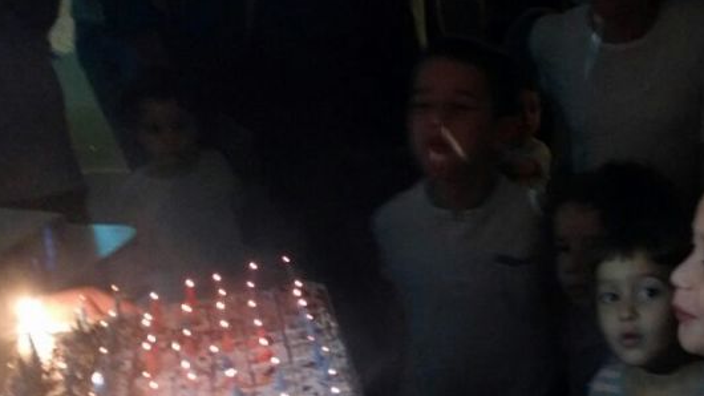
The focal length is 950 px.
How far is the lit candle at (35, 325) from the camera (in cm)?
132.7
